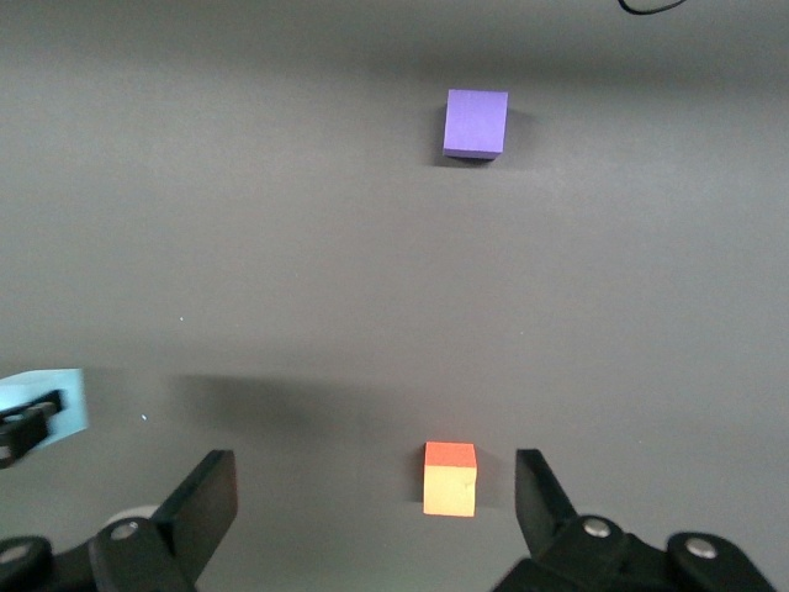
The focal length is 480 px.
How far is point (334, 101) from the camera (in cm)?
55.4
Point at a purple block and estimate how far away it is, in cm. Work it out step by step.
Pixel: (475, 111)
Edge pixels: (446, 121), (504, 126)
Apparent size = √((504 - 446)² + (126 - 121)²) = 58 px
Physical size ≈ 5.9 cm
Depth = focal length × physical size / apparent size = 480 × 5.9 / 58 = 48.8 cm
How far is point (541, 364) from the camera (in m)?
0.58
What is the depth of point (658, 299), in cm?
55.8
